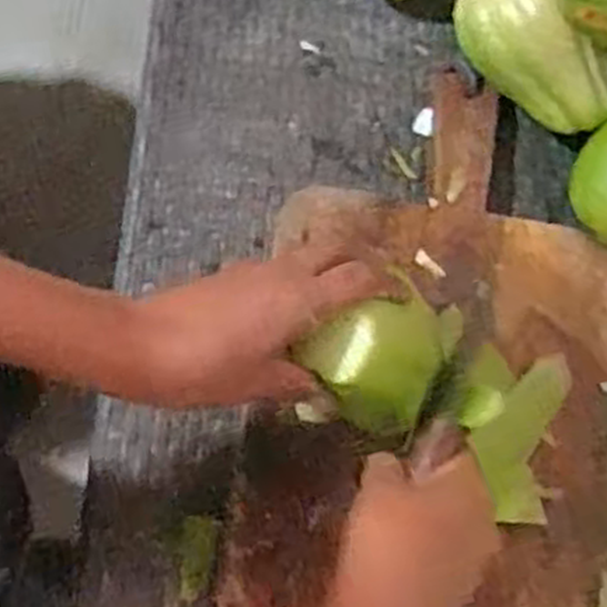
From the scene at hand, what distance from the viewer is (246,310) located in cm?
44.8

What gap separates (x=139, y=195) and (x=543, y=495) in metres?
0.320

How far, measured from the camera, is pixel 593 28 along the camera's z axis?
58.2 cm

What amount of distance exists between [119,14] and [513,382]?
1069 mm

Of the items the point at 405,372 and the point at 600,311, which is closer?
the point at 405,372

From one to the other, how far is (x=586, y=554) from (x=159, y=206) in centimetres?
34.4

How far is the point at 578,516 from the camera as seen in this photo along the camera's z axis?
0.616m

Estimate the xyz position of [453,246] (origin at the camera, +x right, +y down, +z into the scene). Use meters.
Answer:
(0.098, -0.040, 0.634)

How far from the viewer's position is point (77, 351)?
41.5 centimetres

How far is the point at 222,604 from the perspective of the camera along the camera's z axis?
588mm

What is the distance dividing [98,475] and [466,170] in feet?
1.039

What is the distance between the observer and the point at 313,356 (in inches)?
18.77

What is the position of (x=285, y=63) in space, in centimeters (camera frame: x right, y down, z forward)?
(-1.3, -17.5, 66.4)

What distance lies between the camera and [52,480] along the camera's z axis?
60.0 cm

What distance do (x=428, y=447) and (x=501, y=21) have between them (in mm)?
294

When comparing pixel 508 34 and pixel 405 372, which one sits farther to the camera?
pixel 508 34

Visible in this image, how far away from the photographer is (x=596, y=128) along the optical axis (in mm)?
643

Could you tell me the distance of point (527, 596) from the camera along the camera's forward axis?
604 mm

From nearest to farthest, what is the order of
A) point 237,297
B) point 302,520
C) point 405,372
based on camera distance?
point 237,297 → point 405,372 → point 302,520

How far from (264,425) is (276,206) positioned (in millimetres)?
146

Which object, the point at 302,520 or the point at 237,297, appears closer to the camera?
the point at 237,297

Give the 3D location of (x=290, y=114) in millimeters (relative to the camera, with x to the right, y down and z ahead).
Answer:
(-9, -136, 659)

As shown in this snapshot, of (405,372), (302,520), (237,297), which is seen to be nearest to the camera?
(237,297)
